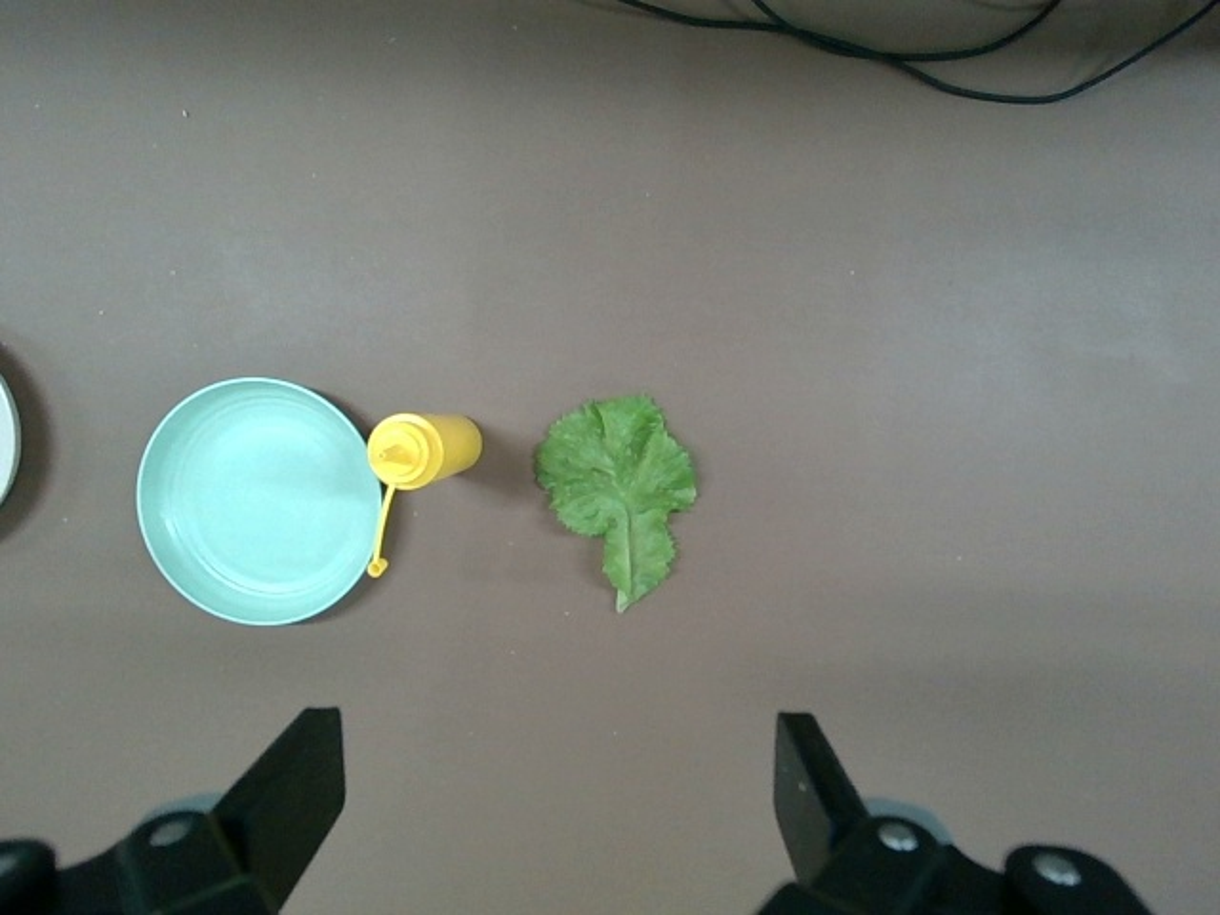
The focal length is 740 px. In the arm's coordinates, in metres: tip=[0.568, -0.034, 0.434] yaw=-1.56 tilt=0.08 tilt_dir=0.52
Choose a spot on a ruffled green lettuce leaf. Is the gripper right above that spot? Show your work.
Ruffled green lettuce leaf: at (614, 487)
Going straight down, the gripper lands at: (616, 510)
Gap right in the picture: about -0.001 m
Gap up in the picture: about 0.018 m
Picture right, in the arm's axes = (cos(yaw), sin(yaw)) = (cos(-1.56), sin(-1.56)) = (0.011, -1.000)
Picture up, in the arm's axes = (-sin(yaw), cos(yaw)) = (1.000, 0.011)
Move = gap right * picture right + gap up * picture up = -0.001 * (0.011, -1.000) + 0.018 * (1.000, 0.011) = (0.018, 0.001) m
New position = tip + move = (0.568, -0.034) + (0.018, 0.001) = (0.586, -0.033) m
Length of the move = sqrt(0.018^2 + 0.001^2) = 0.018 m
Lined up (within 0.02 m)? 0.018 < 0.02, so yes
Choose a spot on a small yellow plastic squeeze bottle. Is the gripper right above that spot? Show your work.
Small yellow plastic squeeze bottle: at (424, 452)
Going straight down, the gripper lands at: (616, 510)
Gap right in the picture: about -0.111 m
Gap up in the picture: about 0.052 m
Picture right, in the arm's axes = (cos(yaw), sin(yaw)) = (cos(-1.56), sin(-1.56)) = (0.011, -1.000)
Picture up, in the arm's axes = (-sin(yaw), cos(yaw)) = (1.000, 0.011)
Move = gap right * picture right + gap up * picture up = -0.111 * (0.011, -1.000) + 0.052 * (1.000, 0.011) = (0.051, 0.112) m
New position = tip + move = (0.568, -0.034) + (0.051, 0.112) = (0.619, 0.078) m
Length of the move = sqrt(0.051^2 + 0.112^2) = 0.123 m
Lined up (within 0.02 m)? 0.123 >= 0.02, so no
